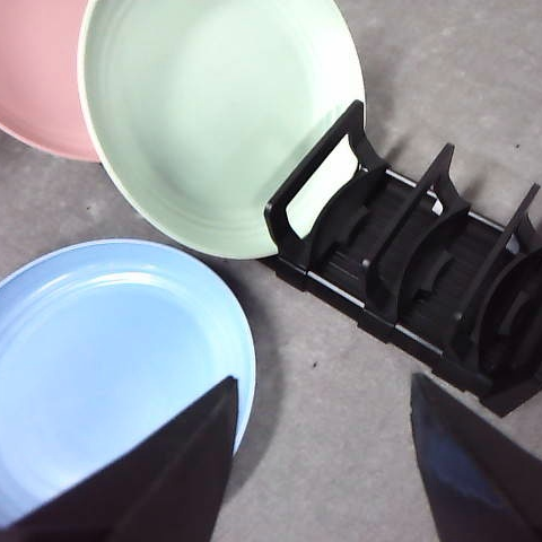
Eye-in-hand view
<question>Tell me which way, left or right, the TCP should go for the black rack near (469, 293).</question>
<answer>right</answer>
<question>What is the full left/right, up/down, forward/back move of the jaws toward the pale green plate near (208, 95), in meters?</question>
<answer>left by 0.073 metres, up by 0.058 metres and forward by 0.239 metres</answer>
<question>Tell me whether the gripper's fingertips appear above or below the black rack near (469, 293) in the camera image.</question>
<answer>below</answer>
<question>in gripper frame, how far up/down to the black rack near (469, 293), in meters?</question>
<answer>down by 0.038 metres</answer>
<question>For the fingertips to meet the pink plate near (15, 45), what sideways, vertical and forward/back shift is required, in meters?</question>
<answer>left by 0.210 metres, up by 0.089 metres and forward by 0.278 metres</answer>
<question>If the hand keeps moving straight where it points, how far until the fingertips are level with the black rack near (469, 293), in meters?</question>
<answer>0.144 metres</answer>
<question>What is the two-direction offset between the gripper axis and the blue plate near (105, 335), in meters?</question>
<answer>left by 0.146 metres and down by 0.094 metres</answer>
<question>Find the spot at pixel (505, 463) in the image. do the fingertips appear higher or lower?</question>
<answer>higher</answer>
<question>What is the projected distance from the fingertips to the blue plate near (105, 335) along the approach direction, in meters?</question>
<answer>0.201 metres</answer>
